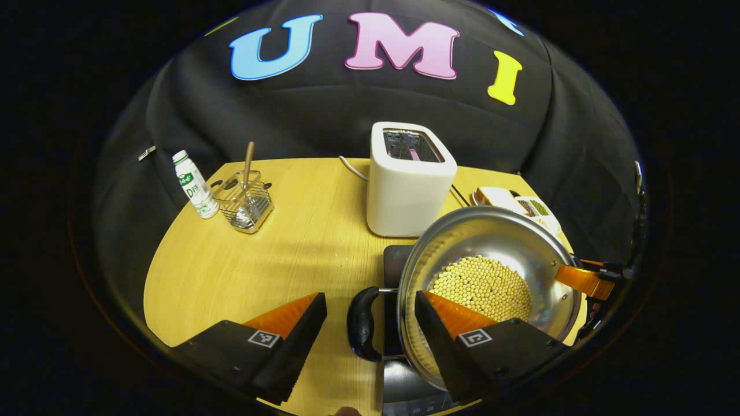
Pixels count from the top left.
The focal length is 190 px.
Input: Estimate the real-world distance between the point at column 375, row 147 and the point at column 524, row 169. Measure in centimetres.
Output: approx. 89.2 cm
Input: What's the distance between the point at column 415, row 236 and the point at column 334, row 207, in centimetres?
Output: approx. 18.3 cm
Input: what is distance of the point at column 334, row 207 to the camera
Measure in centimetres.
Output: approx. 39.5 cm
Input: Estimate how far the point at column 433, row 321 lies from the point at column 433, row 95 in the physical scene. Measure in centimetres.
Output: approx. 65.1 cm
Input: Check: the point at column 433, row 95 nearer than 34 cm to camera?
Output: no
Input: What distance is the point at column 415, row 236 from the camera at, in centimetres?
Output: approx. 32.2 cm
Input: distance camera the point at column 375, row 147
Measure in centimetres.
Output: approx. 25.2 cm
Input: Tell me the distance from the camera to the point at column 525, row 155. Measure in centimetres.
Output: approx. 63.3 cm
